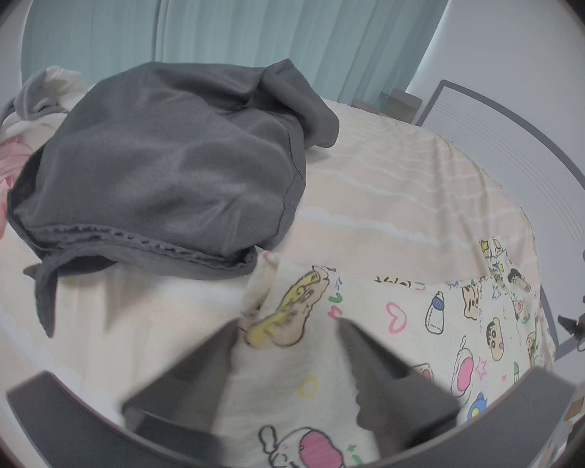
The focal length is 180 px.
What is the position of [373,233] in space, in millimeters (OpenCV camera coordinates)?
(79, -1, 163)

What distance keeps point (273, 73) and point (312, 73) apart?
121.4 cm

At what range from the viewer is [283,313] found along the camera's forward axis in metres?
0.070

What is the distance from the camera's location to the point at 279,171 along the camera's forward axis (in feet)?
0.311

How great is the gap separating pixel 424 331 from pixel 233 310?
0.137 meters

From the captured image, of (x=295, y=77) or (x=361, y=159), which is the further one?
(x=361, y=159)

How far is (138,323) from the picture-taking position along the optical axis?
2.63 inches

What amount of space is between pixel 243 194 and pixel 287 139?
0.254 feet

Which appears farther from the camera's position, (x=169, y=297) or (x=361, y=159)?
(x=361, y=159)

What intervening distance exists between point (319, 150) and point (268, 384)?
277 millimetres

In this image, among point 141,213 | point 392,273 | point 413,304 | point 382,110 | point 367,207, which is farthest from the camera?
point 382,110

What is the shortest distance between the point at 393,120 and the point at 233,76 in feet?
3.014

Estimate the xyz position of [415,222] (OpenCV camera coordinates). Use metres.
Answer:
(0.161, -0.014, 0.203)

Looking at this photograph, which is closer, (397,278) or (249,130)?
(249,130)

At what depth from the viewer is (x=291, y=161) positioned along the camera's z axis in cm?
12.4

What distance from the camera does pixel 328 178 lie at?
20.3 cm

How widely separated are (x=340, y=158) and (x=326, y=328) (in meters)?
0.245

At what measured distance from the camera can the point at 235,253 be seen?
2.53 inches

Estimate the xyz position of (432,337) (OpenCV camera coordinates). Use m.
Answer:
(0.107, 0.080, 0.101)

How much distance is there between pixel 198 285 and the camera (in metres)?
0.090

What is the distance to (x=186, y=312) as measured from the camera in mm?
79

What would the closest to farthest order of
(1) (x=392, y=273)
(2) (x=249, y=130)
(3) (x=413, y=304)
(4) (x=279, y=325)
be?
(4) (x=279, y=325) < (2) (x=249, y=130) < (3) (x=413, y=304) < (1) (x=392, y=273)

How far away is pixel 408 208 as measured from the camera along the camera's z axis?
0.728 feet
